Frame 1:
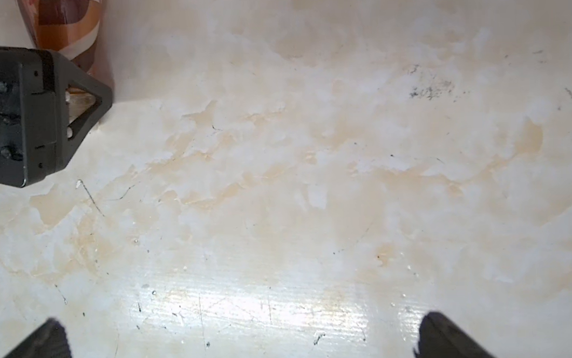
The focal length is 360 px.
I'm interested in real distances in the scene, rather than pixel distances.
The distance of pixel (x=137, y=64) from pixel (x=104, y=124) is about 5.3 centimetres.
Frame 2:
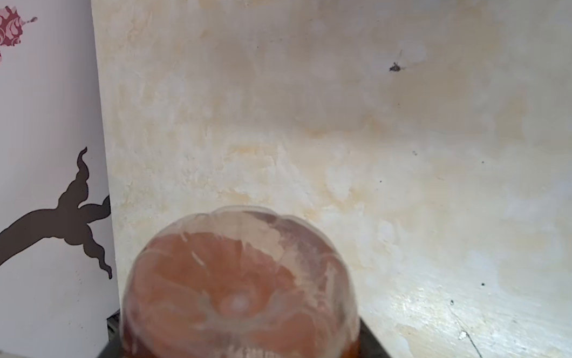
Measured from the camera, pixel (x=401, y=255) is 30.0 centimetres away.
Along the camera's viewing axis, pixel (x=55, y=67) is 59.2 centimetres out.
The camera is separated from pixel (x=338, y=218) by 33.0 centimetres.
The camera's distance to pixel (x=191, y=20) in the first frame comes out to 25.4 centimetres.
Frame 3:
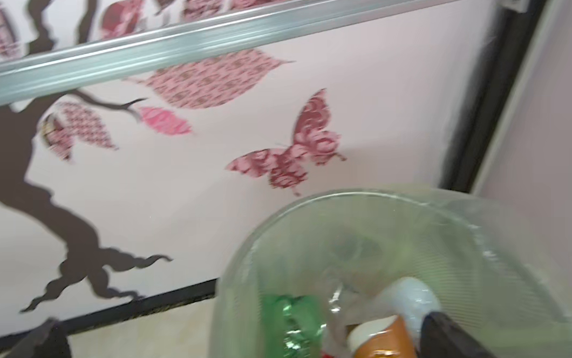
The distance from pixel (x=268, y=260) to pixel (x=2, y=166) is 34.2 centimetres.
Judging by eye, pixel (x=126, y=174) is 47.6 centimetres from the camera.
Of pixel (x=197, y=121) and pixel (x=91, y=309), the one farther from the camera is pixel (x=91, y=309).
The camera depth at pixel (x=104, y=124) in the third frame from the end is 27.1 centimetres.
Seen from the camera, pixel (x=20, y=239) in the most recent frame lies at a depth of 49.1 centimetres.
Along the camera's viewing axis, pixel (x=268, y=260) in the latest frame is 36.7 centimetres out.
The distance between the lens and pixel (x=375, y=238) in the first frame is 26.3 centimetres.
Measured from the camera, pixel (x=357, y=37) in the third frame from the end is 24.6 centimetres away.
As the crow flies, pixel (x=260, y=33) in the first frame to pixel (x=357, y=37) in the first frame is 6.7 centimetres.
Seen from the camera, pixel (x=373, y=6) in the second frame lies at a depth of 27.0 centimetres.
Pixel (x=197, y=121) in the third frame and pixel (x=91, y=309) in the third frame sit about 38.7 centimetres from each other.
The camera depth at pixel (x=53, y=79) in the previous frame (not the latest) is 59.4 centimetres.
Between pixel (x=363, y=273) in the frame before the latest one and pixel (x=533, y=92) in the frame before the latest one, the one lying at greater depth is pixel (x=363, y=273) in the frame before the latest one.
